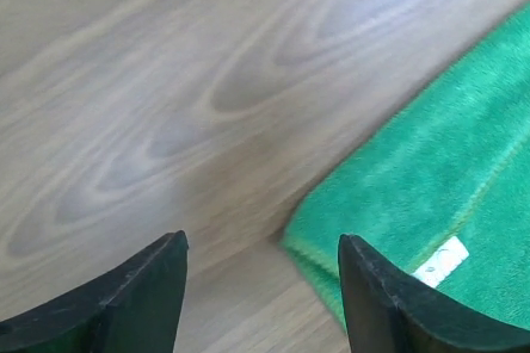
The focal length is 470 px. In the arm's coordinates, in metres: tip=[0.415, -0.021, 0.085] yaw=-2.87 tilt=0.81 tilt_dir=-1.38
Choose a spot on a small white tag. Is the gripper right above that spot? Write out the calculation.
Small white tag: pixel (453, 251)
Going straight down, the gripper lands at: (257, 214)
Gap right in the image ≈ 0.094 m
Gap up in the image ≈ -0.019 m
Image right, in the arm's axes = (cos(yaw), sin(yaw)) = (cos(-2.87), sin(-2.87)) = (-0.963, -0.268)
Image up, in the arm's axes = (-sin(yaw), cos(yaw)) = (0.268, -0.963)
Move = gap right · image right + gap up · image up = 0.094 · (-0.963, -0.268) + (-0.019) · (0.268, -0.963) = (-0.096, -0.007) m
New position = tip + move = (0.415, -0.021) + (-0.096, -0.007) = (0.319, -0.028) m
Length of the move = √((-0.096)² + (-0.007)²) = 0.096 m
Lined up (within 0.02 m)? 0.096 ≥ 0.02, so no
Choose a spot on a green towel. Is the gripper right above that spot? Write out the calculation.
Green towel: pixel (522, 155)
Going straight down, the gripper lands at: (257, 214)
Gap right in the image ≈ 0.129 m
Gap up in the image ≈ 0.026 m
Image right, in the arm's axes = (cos(yaw), sin(yaw)) = (cos(-2.87), sin(-2.87)) = (-0.963, -0.268)
Image up, in the arm's axes = (-sin(yaw), cos(yaw)) = (0.268, -0.963)
Move = gap right · image right + gap up · image up = 0.129 · (-0.963, -0.268) + 0.026 · (0.268, -0.963) = (-0.117, -0.060) m
New position = tip + move = (0.415, -0.021) + (-0.117, -0.060) = (0.298, -0.081) m
Length of the move = √((-0.117)² + (-0.060)²) = 0.131 m
Lined up (within 0.02 m)? 0.131 ≥ 0.02, so no
